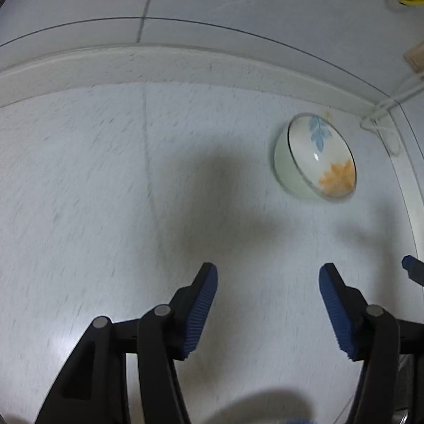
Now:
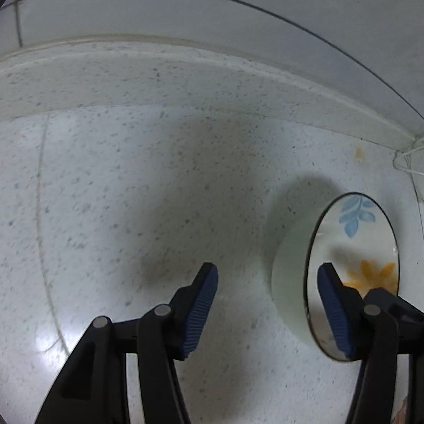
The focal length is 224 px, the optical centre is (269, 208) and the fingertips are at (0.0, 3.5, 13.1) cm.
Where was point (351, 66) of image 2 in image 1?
[301, 55]
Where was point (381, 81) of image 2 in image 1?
[329, 64]
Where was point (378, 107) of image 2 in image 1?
[335, 82]
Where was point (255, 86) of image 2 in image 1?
[245, 72]
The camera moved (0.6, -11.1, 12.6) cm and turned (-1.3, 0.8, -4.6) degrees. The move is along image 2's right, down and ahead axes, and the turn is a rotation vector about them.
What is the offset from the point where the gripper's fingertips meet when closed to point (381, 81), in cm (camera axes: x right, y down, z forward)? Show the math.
Match in image 1: (329, 64)
Lens distortion: large, but it mostly cancels out here
With the camera's turn undone = (329, 64) rotated by (1.3, -0.8, 4.6) degrees = (338, 63)
Shift in x = 338 − 381 = -43 px
Pixels from centre = 338 − 269 = 69 px
Depth = (focal length × move right − pixels from centre × move ahead) ÷ shift = (224 × 0.6 − 69 × 12.6) ÷ (-43) = (134.4 − 869.4) ÷ (-43) = -735 ÷ (-43) = 17.1 cm
Right of the camera ≈ 10.9 cm
Down from the camera ≈ -12.2 cm
From the fingertips = (right, down, depth) − fingertips = (10.9, -12.2, 17.1) − (0.0, 3.5, 13.1) = (10.9, -15.7, 4.0) cm
Between the fingers? no
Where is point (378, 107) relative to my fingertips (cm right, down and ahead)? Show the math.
Match in image 1: (335, 82)
Lens distortion: large, but it mostly cancels out here
With the camera's turn undone = (335, 82) rotated by (1.3, -0.8, 4.6) degrees = (343, 81)
Shift in x = 343 − 378 = -35 px
Pixels from centre = 343 − 269 = 74 px
Depth = (focal length × move right − pixels from centre × move ahead) ÷ shift = (224 × 0.6 − 74 × 12.6) ÷ (-35) = (134.4 − 932.4) ÷ (-35) = -798 ÷ (-35) = 22.8 cm
Right of the camera ≈ 13.3 cm
Down from the camera ≈ -12.1 cm
From the fingertips = (right, down, depth) − fingertips = (13.3, -12.1, 22.8) − (0.0, 3.5, 13.1) = (13.3, -15.6, 9.7) cm
Between the fingers? no
